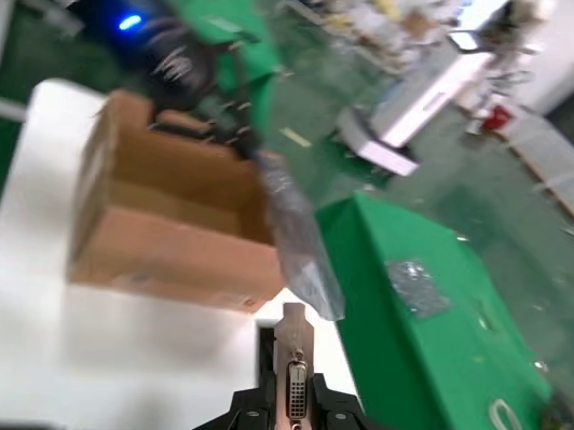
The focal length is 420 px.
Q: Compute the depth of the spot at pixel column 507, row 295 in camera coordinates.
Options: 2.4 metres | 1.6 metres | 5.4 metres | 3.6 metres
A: 3.6 metres
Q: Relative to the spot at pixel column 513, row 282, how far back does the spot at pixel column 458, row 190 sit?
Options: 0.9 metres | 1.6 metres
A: 0.9 metres
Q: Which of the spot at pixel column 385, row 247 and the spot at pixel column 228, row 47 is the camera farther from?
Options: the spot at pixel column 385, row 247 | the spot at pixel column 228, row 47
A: the spot at pixel column 385, row 247
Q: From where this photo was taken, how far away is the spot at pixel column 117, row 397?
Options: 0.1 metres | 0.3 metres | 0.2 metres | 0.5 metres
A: 0.5 metres
